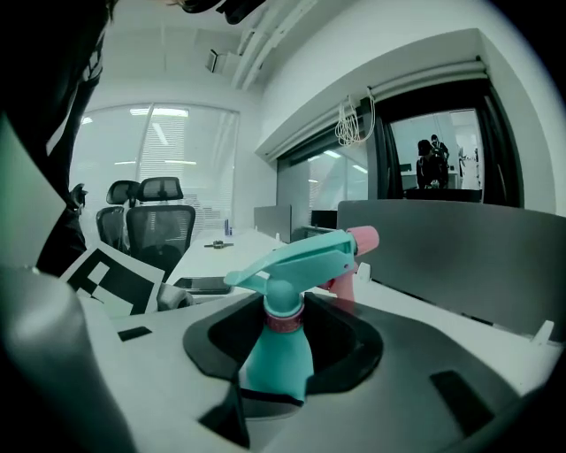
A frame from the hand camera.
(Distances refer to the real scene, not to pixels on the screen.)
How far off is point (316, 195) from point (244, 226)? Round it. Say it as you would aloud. ninety-nine centimetres
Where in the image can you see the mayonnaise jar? no mayonnaise jar visible
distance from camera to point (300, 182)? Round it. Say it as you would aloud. one hundred sixty-three centimetres
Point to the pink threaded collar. (283, 320)
